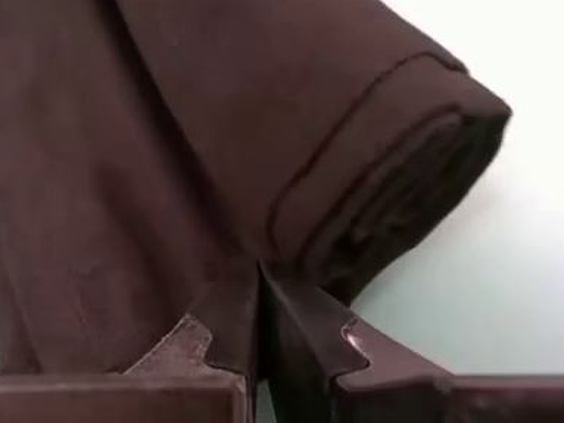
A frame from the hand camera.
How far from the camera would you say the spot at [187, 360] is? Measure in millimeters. The spot at [187, 360] is at a depth of 61 millimeters.
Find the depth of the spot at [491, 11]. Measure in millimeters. The distance from the camera to the spot at [491, 11] is 158 millimeters.
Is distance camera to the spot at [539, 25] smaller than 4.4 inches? no
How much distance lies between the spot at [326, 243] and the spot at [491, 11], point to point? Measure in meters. distance from the spot at [326, 243] to the spot at [491, 11] is roughly 0.107 meters
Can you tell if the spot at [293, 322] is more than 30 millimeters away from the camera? yes
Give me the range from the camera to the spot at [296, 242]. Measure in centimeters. Along the camera's viewing axis, the spot at [296, 242] is 10.2 centimeters out.
